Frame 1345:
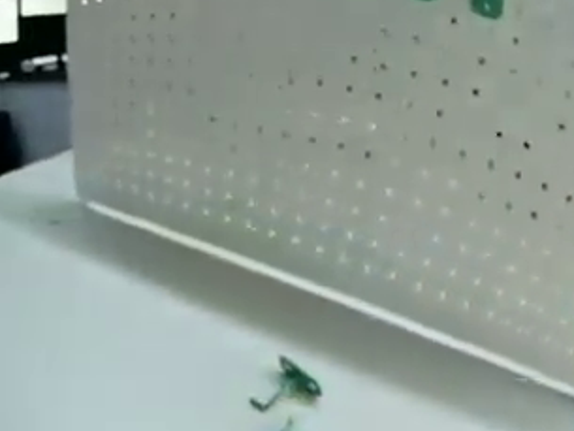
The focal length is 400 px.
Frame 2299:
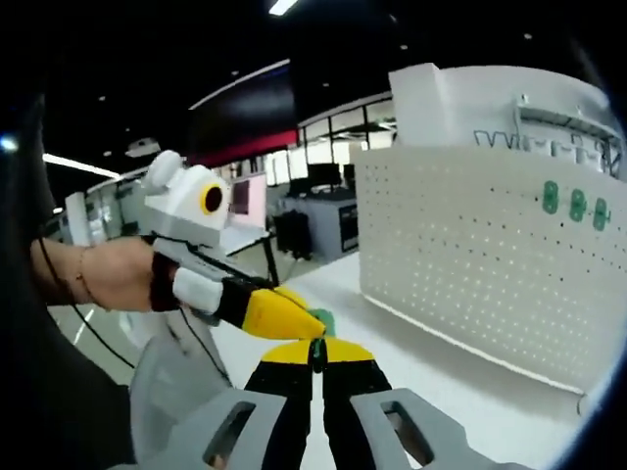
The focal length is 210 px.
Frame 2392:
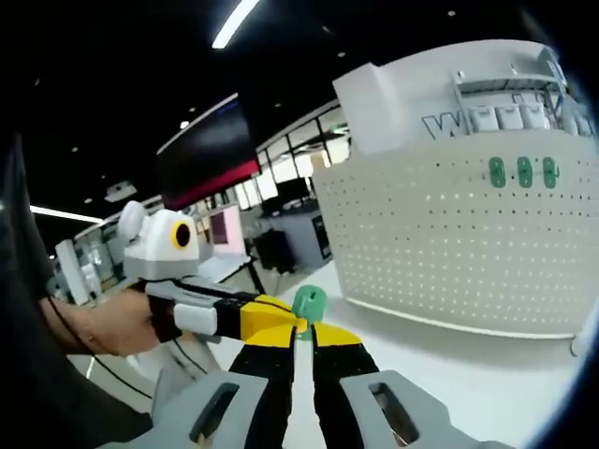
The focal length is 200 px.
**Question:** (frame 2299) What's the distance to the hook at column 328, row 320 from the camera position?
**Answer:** approximately 0.130 m

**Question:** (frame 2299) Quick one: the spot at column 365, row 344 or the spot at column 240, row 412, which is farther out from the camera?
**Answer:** the spot at column 365, row 344

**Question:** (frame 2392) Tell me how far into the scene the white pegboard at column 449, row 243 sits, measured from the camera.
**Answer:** approximately 0.272 m

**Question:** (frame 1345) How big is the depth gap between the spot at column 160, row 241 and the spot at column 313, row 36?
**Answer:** approximately 0.130 m

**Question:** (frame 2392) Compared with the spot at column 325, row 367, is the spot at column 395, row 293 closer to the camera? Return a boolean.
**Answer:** false

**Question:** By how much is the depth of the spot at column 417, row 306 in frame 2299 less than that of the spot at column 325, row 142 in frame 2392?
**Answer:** 3.411 m

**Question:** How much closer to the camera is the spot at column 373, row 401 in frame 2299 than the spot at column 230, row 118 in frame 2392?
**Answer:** 0.562 m

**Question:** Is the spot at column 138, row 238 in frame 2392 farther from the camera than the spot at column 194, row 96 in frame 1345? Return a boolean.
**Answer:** false

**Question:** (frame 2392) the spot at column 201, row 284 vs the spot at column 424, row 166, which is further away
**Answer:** the spot at column 424, row 166

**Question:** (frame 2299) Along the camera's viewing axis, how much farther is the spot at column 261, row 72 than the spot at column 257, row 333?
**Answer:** approximately 0.428 m

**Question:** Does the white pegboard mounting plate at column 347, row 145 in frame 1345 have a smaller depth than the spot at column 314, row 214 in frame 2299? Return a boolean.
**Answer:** true

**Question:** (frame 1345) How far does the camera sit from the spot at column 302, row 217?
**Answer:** approximately 0.382 m

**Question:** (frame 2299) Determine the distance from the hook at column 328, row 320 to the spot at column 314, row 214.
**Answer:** approximately 2.493 m

